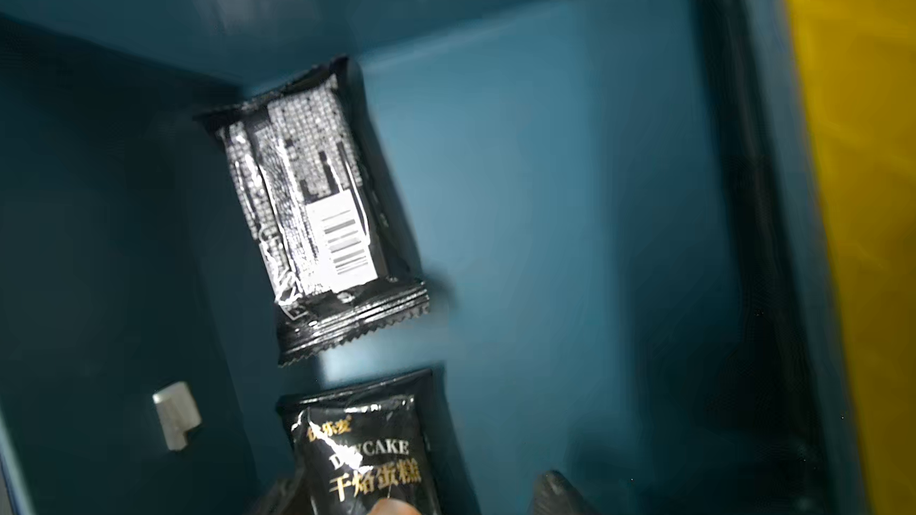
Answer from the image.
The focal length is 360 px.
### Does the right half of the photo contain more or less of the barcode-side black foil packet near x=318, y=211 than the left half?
Less

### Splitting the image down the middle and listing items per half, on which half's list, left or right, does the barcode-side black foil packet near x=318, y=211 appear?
Left

